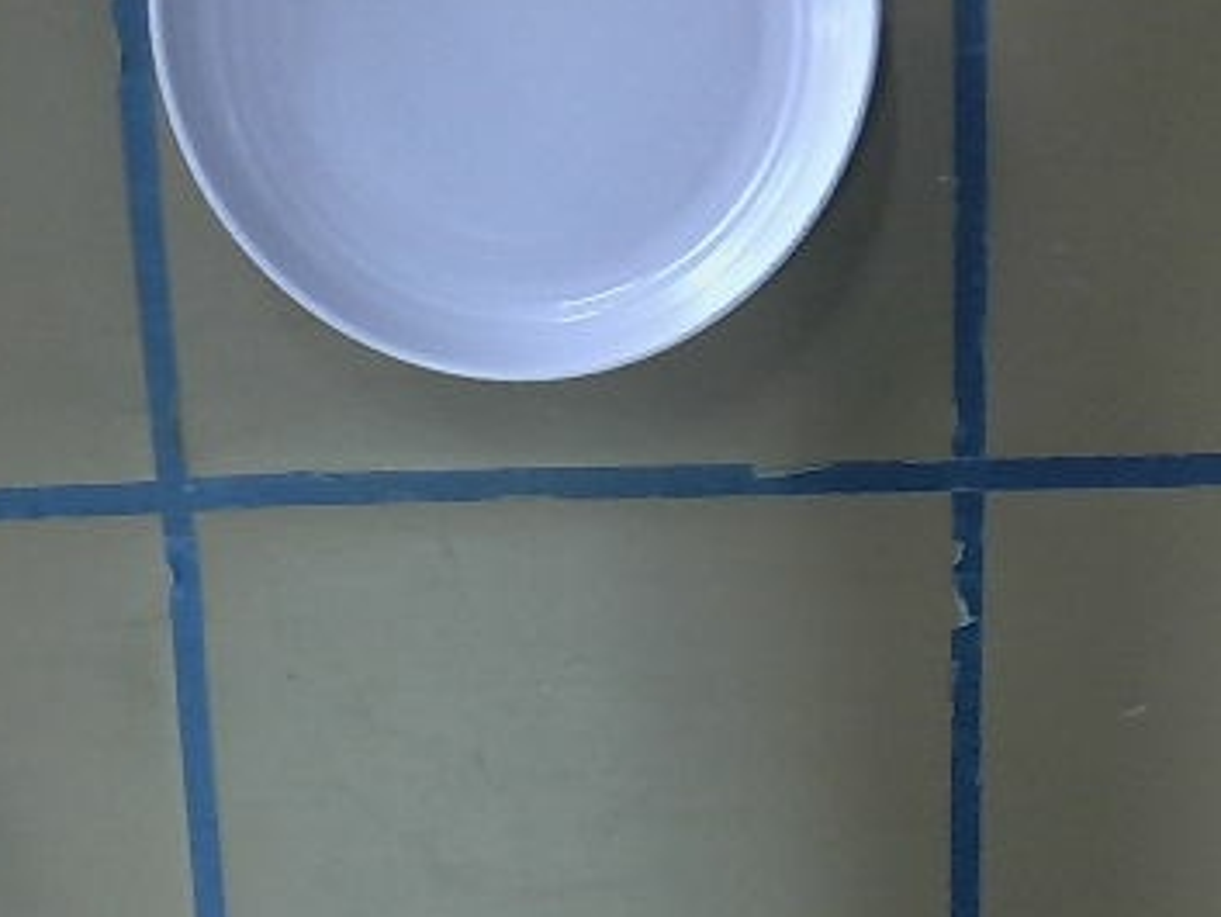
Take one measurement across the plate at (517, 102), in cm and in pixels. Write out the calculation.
Actual span ≈ 19.2 cm
Edge pixels: (171, 112), (863, 112)
Span in pixels = 863 − 171 = 692 px
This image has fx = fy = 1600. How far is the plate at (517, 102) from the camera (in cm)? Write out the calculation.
Depth = focal length × actual span / span in pixels = 1600 × 19.2 / 692 = 44.4 cm
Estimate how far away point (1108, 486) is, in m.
0.485
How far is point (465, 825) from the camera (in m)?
0.510
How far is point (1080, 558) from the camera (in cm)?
48.9
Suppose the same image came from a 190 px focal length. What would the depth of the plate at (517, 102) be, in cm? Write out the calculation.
Depth = focal length × actual span / span in pixels = 190 × 19.2 / 692 = 5.3 cm
